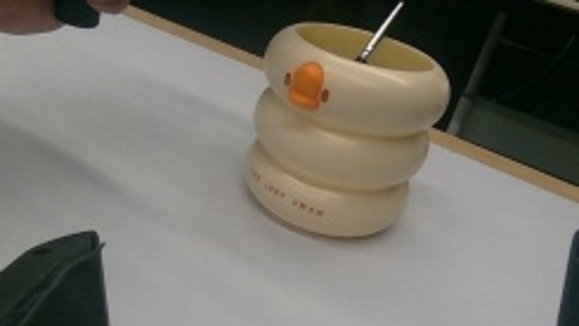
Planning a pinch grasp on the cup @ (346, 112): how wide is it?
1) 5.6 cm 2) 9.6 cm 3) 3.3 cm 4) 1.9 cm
2) 9.6 cm
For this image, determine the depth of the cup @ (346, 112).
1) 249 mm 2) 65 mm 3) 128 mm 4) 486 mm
1) 249 mm
